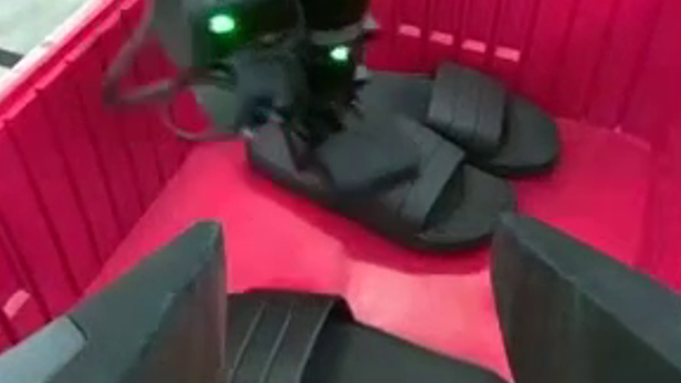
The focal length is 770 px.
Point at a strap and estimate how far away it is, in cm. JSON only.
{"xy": [467, 105], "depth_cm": 66.6}
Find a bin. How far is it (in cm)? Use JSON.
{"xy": [604, 8], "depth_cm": 60.6}
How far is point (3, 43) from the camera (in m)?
2.54
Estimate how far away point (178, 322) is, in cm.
7.7
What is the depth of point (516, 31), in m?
0.66
